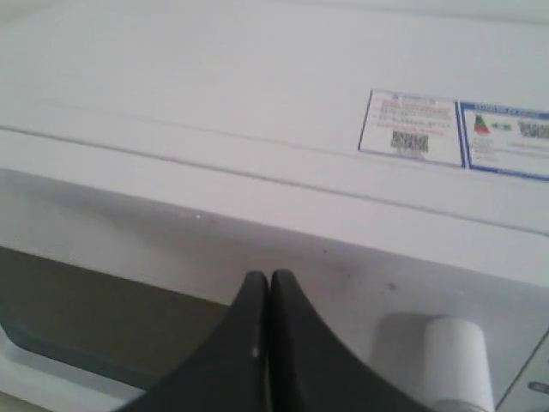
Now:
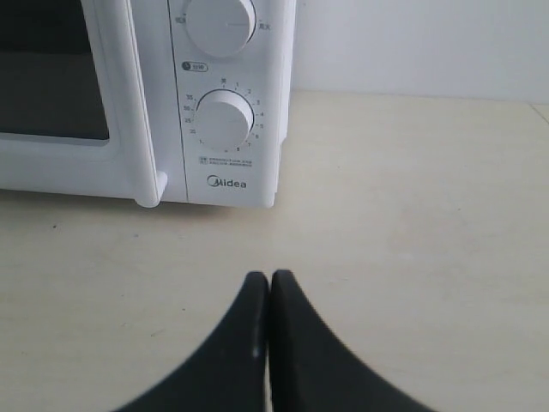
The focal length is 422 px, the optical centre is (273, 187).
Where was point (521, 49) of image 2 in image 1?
out of view
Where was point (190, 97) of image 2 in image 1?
out of view
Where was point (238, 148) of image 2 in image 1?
out of view
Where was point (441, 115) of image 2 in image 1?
out of view
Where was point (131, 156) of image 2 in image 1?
out of view
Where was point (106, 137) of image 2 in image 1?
out of view
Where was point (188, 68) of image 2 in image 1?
out of view
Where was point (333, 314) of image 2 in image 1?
out of view
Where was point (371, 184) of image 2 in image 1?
out of view
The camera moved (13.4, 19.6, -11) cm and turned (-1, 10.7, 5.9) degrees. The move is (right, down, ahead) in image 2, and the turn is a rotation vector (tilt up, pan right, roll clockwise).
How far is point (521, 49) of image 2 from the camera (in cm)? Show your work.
In image 1: out of view, so can't triangulate
Estimated depth ≈ 60.9 cm
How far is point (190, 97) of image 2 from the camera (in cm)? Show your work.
In image 1: out of view, so can't triangulate
Estimated depth ≈ 32.9 cm
